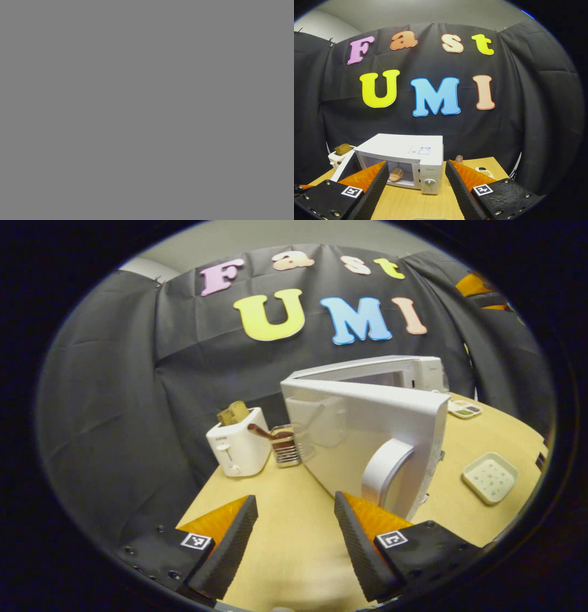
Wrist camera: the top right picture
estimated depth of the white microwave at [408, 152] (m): 0.420
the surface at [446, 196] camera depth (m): 0.380
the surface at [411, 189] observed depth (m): 0.409
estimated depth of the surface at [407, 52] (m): 0.758
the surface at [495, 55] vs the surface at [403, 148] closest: surface at [403, 148]
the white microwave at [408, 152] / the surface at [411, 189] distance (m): 0.239
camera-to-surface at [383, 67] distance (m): 0.738
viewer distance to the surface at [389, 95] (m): 0.753
